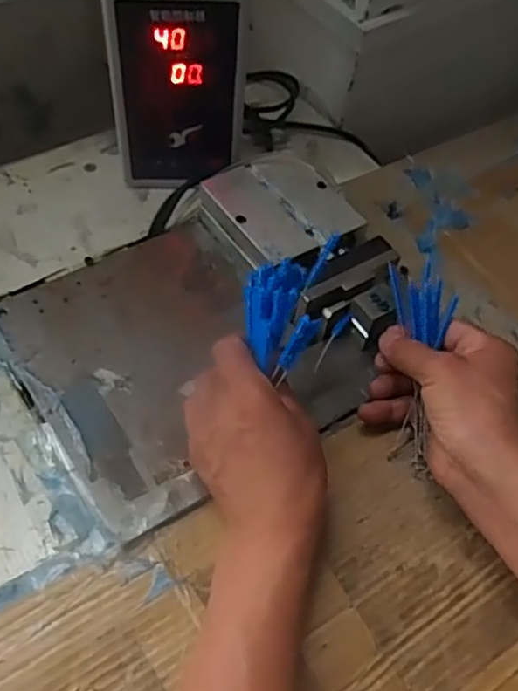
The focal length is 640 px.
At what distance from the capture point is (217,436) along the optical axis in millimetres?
379

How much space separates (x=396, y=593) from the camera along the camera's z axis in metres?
0.403

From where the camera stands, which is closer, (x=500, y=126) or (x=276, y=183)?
(x=276, y=183)

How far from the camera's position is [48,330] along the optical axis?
493mm

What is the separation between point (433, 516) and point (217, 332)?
0.210m

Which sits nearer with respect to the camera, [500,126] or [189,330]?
[189,330]

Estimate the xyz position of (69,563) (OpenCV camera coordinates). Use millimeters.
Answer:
(-121, 139, 395)

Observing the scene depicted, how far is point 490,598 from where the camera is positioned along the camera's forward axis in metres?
0.408

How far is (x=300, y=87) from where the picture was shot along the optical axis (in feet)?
2.374

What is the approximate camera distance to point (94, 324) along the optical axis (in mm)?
501

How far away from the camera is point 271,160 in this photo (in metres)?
0.573

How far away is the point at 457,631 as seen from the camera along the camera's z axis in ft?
1.299

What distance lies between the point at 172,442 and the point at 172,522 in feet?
0.189

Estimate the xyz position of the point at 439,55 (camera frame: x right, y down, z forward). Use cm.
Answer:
(18.9, -30.3, 70.1)

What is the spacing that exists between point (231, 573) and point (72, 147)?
46.8cm

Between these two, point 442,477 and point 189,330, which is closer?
point 442,477

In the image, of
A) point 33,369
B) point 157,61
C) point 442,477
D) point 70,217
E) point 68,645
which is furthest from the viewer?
point 70,217

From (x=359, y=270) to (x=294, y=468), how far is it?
195mm

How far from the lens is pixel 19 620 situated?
368 millimetres

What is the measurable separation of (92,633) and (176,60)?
42.5 cm

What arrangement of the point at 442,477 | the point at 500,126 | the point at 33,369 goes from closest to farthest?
the point at 442,477, the point at 33,369, the point at 500,126

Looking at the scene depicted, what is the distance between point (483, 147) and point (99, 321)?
0.472 m

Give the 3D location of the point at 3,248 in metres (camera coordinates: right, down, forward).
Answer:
(-0.221, -0.084, 0.555)
